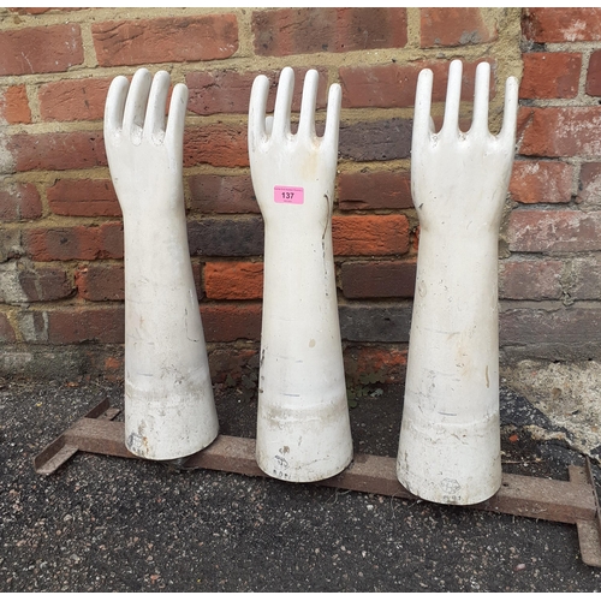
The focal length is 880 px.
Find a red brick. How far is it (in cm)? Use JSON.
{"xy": [327, 30], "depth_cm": 123.0}
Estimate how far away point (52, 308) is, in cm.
142.2
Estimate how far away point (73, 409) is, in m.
1.38
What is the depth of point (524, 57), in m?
1.23
